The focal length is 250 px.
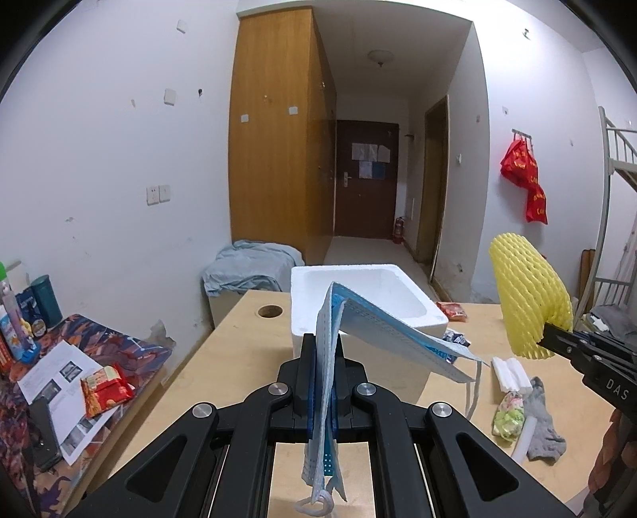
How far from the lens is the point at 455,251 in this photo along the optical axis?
1894 mm

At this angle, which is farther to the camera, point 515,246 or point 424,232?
point 424,232

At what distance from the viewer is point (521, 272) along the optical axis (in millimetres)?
139

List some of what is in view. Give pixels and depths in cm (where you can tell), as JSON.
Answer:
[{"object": "grey sock", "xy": [543, 422]}, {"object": "net", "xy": [525, 302]}, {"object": "cluttered side table", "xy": [123, 350], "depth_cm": 37.9}, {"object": "white foam box", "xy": [421, 314]}, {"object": "blue face mask", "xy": [382, 330], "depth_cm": 10.7}, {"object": "small candy bag", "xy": [508, 416], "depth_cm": 23.4}]

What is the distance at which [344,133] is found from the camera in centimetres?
355.2

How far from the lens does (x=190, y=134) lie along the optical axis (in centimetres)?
107.9

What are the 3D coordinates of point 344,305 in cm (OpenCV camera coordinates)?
(1.0, 1.1, 9.9)

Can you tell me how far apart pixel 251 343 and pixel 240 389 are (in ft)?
0.398

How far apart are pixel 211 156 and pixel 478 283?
2080mm

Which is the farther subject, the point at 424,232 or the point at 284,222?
the point at 424,232

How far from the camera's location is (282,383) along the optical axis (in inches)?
3.23

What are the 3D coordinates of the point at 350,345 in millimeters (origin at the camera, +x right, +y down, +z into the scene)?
(30, 67, 236)

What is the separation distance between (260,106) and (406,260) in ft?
8.403

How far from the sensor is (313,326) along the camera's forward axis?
0.241m

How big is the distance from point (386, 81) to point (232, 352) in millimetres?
3796

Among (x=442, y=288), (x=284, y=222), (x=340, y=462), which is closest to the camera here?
(x=340, y=462)

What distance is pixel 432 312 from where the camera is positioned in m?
0.261

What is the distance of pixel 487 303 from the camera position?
1607 mm
